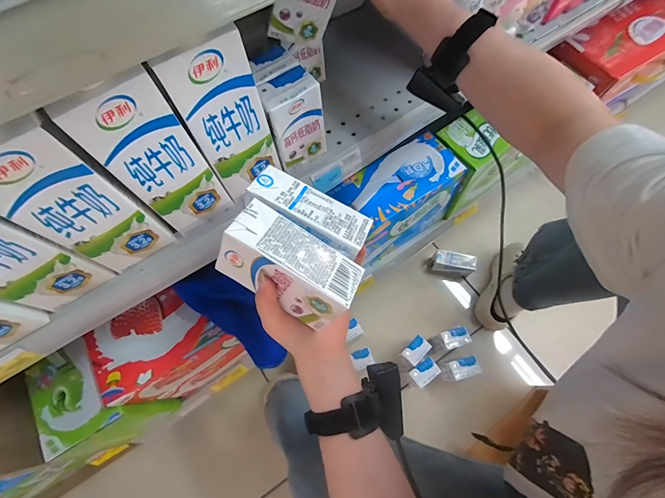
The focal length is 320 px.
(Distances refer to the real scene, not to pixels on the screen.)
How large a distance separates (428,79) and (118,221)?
37.0cm

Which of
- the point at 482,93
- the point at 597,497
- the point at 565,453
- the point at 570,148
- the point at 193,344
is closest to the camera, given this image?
the point at 597,497

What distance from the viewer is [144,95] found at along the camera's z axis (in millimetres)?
248

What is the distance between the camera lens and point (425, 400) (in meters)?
0.776

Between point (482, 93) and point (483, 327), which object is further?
point (483, 327)

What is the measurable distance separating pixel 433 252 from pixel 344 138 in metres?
0.590

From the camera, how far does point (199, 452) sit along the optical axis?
2.608 feet

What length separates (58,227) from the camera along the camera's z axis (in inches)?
11.10

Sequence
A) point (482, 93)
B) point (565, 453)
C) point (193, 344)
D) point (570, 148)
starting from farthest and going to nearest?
point (193, 344)
point (482, 93)
point (570, 148)
point (565, 453)

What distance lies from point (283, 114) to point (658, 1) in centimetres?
95.4

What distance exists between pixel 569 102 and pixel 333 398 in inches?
13.78

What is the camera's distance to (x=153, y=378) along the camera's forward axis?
1.508 feet

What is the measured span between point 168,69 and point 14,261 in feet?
0.720

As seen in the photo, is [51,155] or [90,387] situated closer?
[51,155]

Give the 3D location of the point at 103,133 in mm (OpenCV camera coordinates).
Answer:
(-179, -90, 249)

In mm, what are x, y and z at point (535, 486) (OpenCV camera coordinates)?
(169, 198, 266)

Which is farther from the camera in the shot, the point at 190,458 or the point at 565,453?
the point at 190,458

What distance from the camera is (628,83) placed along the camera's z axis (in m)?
0.763

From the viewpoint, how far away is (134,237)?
34.1cm

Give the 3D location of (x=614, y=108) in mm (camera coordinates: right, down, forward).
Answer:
(728, -362, 822)

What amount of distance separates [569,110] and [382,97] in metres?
0.249

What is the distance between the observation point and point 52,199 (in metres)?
0.262

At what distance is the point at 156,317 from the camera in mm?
489
